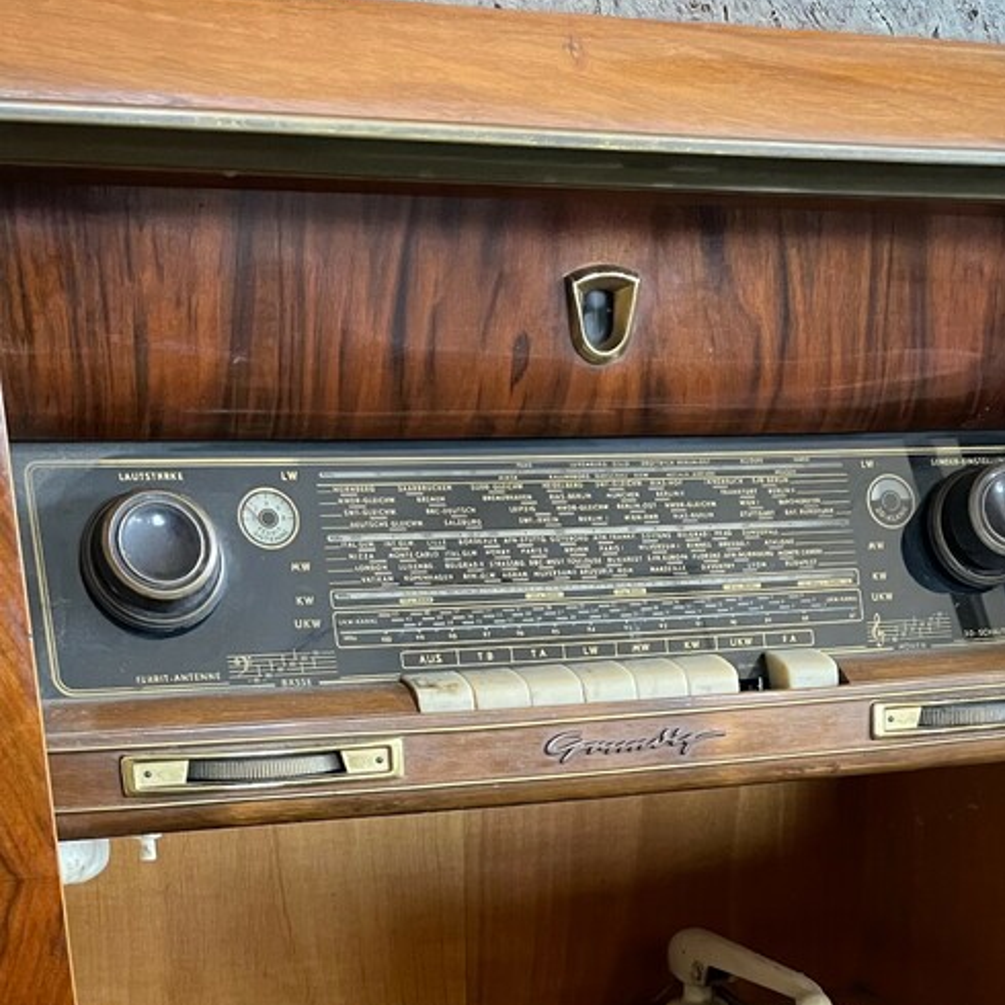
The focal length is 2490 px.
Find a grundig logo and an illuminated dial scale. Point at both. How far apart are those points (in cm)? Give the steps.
Grundig logo: pixel (624, 745), depth ~ 117.7 cm
Illuminated dial scale: pixel (528, 558), depth ~ 121.2 cm
Gap across the image ~ 10.0 cm
Depth gap = 121.2 - 117.7 = 3.5 cm
Total distance = sqrt(gap across the image**2 + depth gap**2) = sqrt(10.0**2 + 3.5**2) = 10.6 cm
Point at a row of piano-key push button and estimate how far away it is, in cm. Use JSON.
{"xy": [604, 679], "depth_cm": 118.5}
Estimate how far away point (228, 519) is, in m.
1.17
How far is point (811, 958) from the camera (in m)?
1.54
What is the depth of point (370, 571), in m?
1.19
